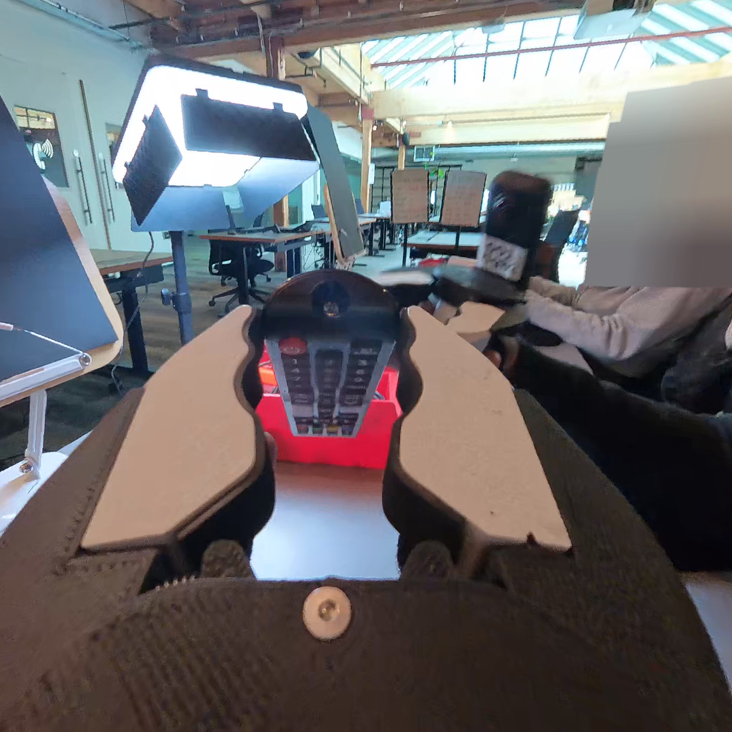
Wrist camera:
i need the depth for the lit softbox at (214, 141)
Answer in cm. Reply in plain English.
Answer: It's roughly 42.4 cm from the lens.
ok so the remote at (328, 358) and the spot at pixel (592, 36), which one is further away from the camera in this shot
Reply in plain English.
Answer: That would be the spot at pixel (592, 36).
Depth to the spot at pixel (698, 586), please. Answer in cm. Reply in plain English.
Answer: Roughly 38.9 cm.
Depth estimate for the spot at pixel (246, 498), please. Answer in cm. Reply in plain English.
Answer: Its depth is about 7.0 cm.
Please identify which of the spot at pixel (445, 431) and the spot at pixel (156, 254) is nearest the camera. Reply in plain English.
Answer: the spot at pixel (445, 431)
